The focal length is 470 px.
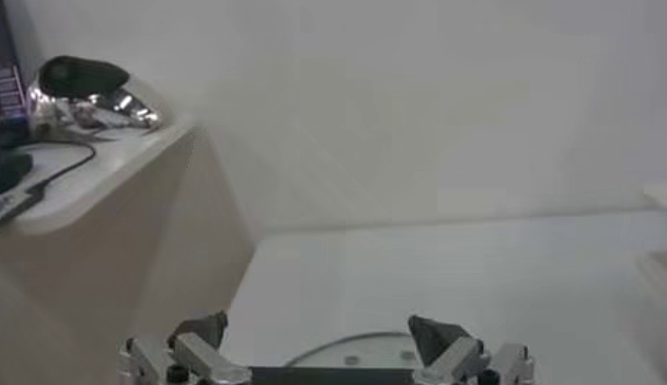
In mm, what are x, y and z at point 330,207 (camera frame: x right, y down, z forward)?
(-6, 24, 736)

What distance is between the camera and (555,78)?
0.637 m

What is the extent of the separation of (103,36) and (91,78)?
83 millimetres

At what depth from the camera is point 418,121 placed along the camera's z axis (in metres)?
0.673

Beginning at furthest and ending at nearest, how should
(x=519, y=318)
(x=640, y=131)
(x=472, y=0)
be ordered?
(x=640, y=131)
(x=472, y=0)
(x=519, y=318)

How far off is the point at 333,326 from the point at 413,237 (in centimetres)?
21.2

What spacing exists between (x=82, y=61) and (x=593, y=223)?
74.0cm

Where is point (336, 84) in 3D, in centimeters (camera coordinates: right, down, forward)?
(0.3, -15.0, 66.4)

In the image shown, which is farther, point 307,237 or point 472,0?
point 307,237

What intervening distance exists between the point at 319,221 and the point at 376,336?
28.1 cm

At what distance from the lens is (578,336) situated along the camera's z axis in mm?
476

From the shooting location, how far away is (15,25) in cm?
67.7

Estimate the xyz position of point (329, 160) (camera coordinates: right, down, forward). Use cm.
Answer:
(-0.8, -4.7, 70.7)

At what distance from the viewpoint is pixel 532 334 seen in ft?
1.599

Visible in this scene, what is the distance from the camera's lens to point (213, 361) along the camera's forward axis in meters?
0.164

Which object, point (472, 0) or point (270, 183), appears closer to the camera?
point (472, 0)

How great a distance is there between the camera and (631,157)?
66.4 centimetres

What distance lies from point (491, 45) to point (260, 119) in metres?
0.329

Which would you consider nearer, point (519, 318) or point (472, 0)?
point (519, 318)

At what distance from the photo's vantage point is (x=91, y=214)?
0.789 meters

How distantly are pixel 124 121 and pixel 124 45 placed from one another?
0.389ft

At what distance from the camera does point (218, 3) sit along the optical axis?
636 millimetres

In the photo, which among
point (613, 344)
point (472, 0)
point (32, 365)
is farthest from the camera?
point (32, 365)
